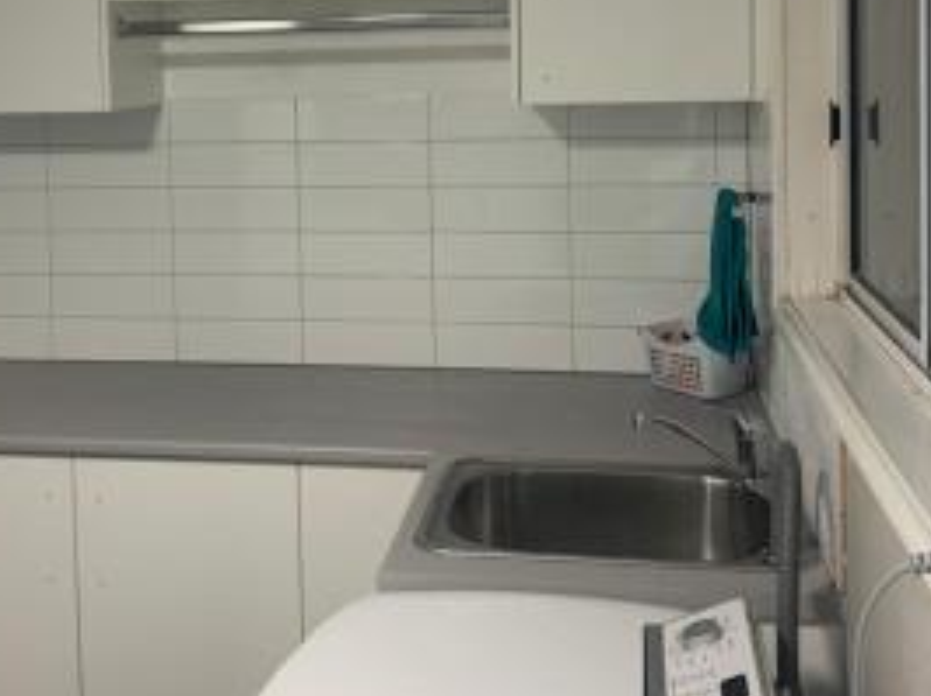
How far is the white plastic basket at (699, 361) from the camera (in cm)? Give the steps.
Edge pixels: (642, 346), (752, 378)
Actual span ≈ 22.9 cm
Span in pixels = √((752 - 642)² + (378 - 346)²) = 115 px
Focal length ≈ 1380 px
Depth = focal length × actual span / span in pixels = 1380 × 22.9 / 115 = 274.8 cm
